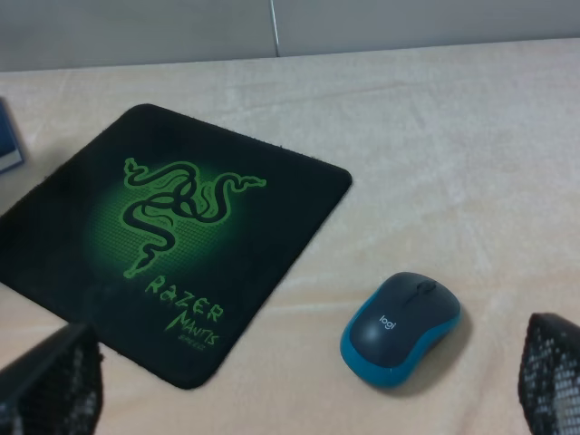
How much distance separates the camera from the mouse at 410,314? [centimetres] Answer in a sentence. That's 37 cm.
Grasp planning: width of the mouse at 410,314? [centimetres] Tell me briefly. 5 cm wide.
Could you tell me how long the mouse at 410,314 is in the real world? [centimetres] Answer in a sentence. I'd say 9 cm.
